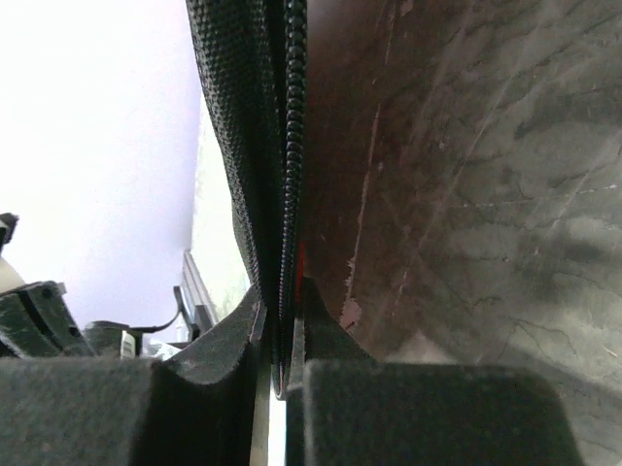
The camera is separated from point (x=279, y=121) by 0.090 meters.
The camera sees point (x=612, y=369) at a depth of 0.088 meters.
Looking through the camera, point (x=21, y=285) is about 0.297 meters away.
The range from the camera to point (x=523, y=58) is 0.110 meters.
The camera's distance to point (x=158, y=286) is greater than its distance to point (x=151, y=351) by 0.264 meters.
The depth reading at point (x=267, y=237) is 0.102 meters.
